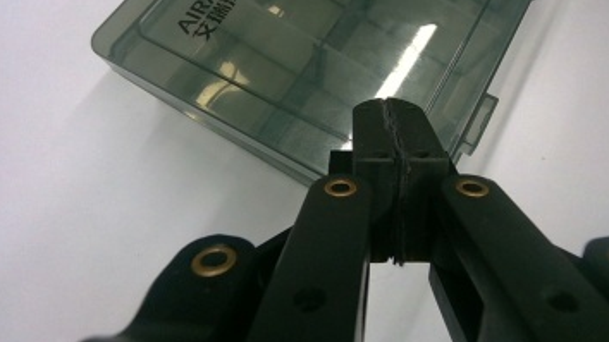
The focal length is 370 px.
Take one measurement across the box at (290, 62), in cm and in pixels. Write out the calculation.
Physical size ≈ 15.9 cm
Edges: (109, 62), (499, 62)
Size in the image = 499 - 109 = 390 px
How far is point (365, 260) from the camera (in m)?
0.062
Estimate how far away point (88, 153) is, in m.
0.169
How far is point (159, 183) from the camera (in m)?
0.169
